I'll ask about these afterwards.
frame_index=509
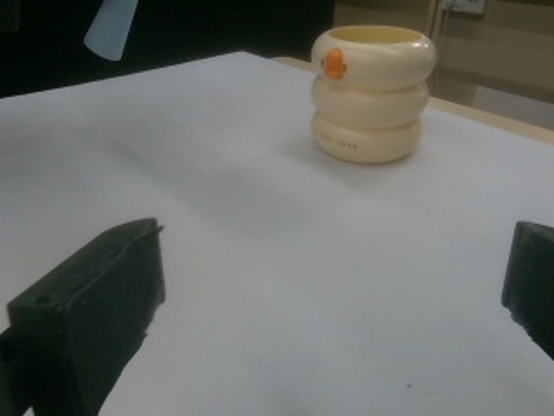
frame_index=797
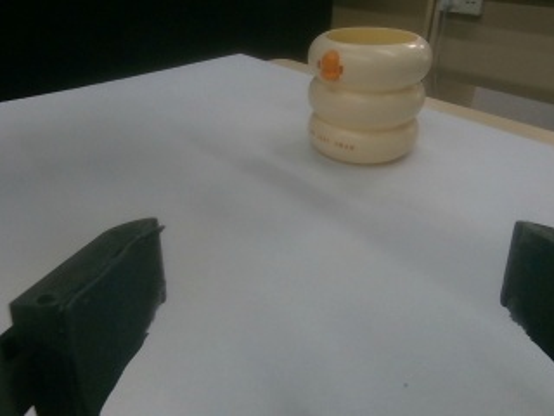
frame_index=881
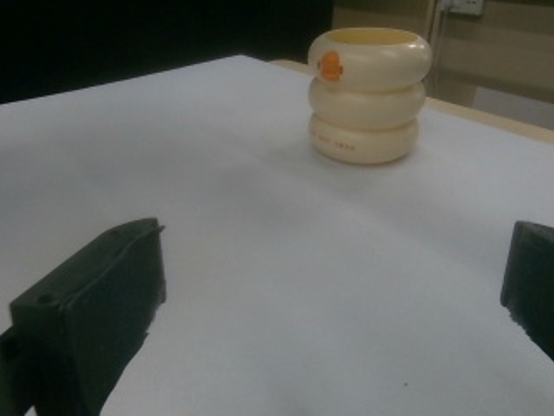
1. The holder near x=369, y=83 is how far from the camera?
28.9 centimeters
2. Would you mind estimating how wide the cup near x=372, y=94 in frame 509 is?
9.7 centimeters
